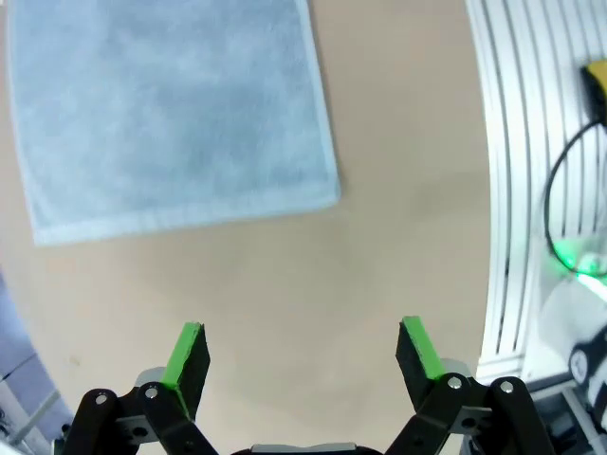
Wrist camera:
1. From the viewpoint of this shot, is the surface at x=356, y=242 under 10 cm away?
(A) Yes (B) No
(B)
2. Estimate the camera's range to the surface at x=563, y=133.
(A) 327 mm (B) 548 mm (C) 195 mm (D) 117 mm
(A)
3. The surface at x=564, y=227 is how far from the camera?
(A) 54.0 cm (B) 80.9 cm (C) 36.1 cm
(C)
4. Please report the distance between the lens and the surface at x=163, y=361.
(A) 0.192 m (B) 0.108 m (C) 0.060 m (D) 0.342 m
(D)
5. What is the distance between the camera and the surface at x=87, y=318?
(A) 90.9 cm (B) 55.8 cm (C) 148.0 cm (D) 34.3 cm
(D)
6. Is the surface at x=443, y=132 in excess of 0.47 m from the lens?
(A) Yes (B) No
(B)
